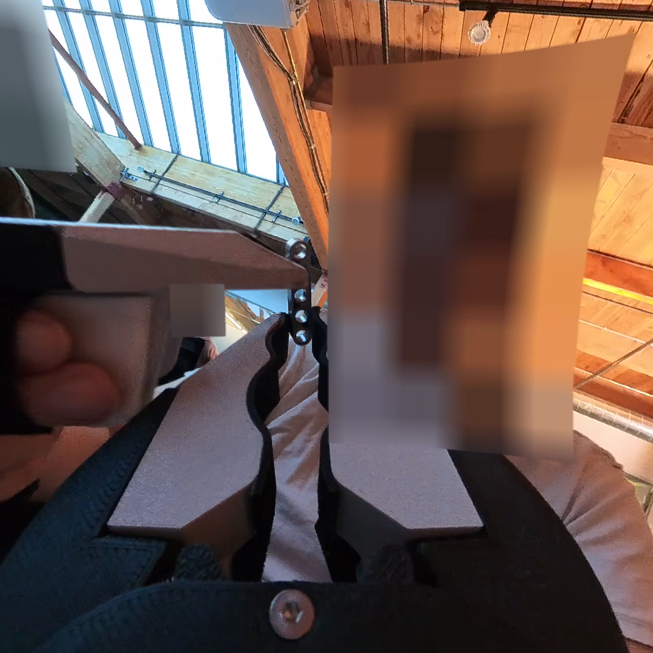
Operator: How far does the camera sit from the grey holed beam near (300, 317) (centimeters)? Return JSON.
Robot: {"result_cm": 13.3}
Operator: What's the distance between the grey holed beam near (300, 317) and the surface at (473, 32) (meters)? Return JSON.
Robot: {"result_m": 2.855}
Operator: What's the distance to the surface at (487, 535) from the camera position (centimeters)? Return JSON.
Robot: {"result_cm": 6.3}
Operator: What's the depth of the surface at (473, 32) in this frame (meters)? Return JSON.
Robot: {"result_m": 2.325}
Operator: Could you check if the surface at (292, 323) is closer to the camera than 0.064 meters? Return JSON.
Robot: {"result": false}
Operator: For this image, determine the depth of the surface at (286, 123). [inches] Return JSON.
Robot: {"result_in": 126.1}
